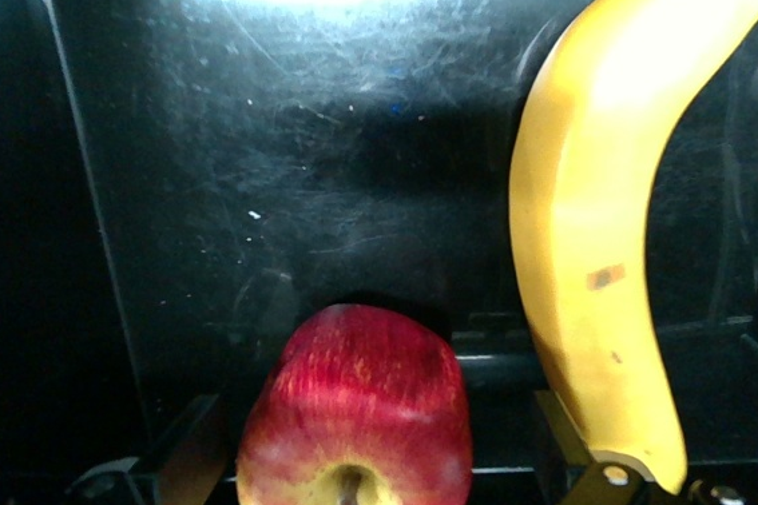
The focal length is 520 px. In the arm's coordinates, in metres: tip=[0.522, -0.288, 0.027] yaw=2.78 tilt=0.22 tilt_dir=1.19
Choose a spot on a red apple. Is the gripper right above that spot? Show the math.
Red apple: pixel (353, 430)
Spot straight below the gripper: (380, 404)
Error right in the image ≈ -0.004 m
Error up in the image ≈ 0.014 m (as if seen from straight overhead; perspective puts the point's pixel below the landing spot)
Image right, in the arm's axes = (cos(yaw), sin(yaw)) = (cos(2.78), sin(2.78)) = (-0.935, 0.354)
Image up, in the arm's axes = (-sin(yaw), cos(yaw)) = (-0.354, -0.935)
Move = error right × image right + error up × image up = -0.004 × (-0.935, 0.354) + 0.014 × (-0.354, -0.935) = (-0.001, -0.015) m
Goal = tip + move = (0.522, -0.288) + (-0.001, -0.015) = (0.521, -0.303) m
Distance to move = √((-0.001)² + (-0.015)²) = 0.015 m
Lined up (within 0.02 m)? 0.015 < 0.02, so yes
